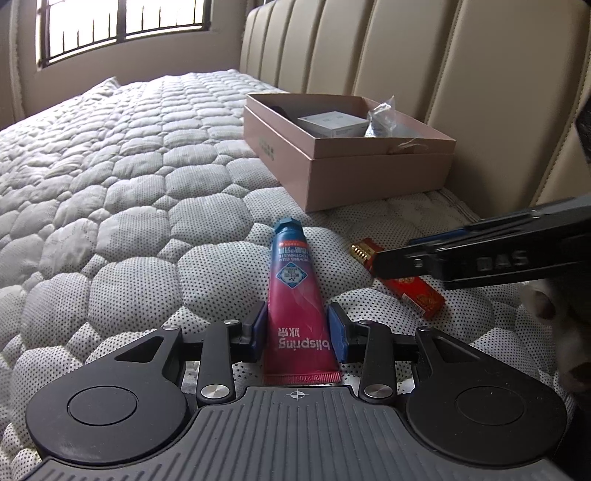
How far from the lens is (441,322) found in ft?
0.53

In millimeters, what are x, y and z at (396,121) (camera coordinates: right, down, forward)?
(143, -174, 345)

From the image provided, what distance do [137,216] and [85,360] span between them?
0.459 feet

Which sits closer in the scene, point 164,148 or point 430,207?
point 430,207

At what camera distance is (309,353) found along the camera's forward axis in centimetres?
11.9

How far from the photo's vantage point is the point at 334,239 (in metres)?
0.22

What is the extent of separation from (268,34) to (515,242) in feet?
3.25

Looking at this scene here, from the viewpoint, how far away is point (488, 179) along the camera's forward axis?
0.839ft

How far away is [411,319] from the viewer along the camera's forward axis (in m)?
0.16

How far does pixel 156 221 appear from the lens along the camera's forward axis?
0.22 meters

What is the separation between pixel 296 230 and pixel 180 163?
0.19 meters

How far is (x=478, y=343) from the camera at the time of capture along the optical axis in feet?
0.49

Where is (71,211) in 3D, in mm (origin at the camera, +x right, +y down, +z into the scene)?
(-235, -34, 216)

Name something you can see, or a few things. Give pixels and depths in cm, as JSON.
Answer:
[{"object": "open pink box", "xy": [347, 162], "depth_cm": 22.2}, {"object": "padded headboard", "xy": [424, 55], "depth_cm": 28.7}, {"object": "quilted bed", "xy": [129, 221], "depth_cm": 21.0}, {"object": "white carton", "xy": [330, 123], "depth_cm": 30.8}, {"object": "crinkled plastic bag", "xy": [382, 118], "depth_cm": 30.9}]

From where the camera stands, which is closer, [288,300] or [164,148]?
[288,300]

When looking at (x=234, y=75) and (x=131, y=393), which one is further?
(x=234, y=75)

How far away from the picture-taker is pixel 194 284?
0.549 ft

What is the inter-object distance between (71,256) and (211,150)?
0.22 metres
